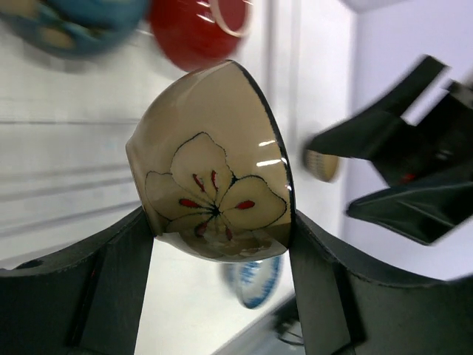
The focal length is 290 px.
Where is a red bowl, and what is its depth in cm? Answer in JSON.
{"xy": [197, 32], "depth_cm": 27.0}
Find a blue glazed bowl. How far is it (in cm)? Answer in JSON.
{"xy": [69, 29], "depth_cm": 19.3}
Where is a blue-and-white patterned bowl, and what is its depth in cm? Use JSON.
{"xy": [255, 277], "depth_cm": 51.5}
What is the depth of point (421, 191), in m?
0.190
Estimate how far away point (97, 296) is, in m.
0.081
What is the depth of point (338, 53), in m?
0.734
